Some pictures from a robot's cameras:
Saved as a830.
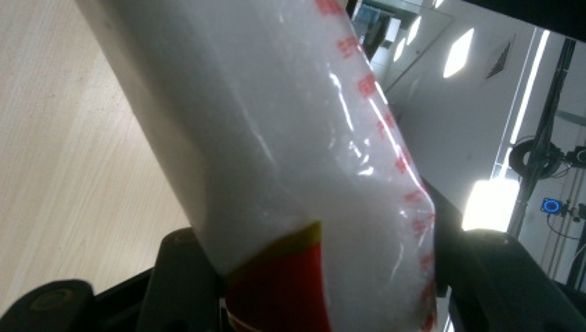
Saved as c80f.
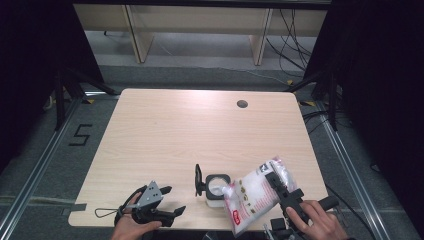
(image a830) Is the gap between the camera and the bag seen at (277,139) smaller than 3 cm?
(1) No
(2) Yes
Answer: 1
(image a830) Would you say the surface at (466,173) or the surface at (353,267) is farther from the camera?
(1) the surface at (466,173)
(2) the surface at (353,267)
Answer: 1
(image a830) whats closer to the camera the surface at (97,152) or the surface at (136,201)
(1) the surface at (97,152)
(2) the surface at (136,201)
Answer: 1
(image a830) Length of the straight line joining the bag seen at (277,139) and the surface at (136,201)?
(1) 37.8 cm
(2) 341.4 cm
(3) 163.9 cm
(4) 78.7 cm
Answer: 1
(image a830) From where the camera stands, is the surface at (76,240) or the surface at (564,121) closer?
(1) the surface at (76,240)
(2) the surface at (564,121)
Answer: 1
